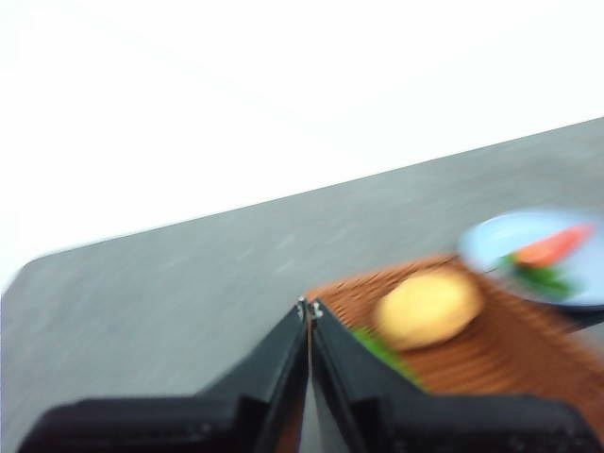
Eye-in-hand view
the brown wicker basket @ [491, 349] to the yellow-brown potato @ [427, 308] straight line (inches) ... 3
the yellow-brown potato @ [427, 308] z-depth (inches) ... 15
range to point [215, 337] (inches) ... 19
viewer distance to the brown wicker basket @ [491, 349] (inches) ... 15
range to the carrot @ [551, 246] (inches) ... 20
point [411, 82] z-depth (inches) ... 30
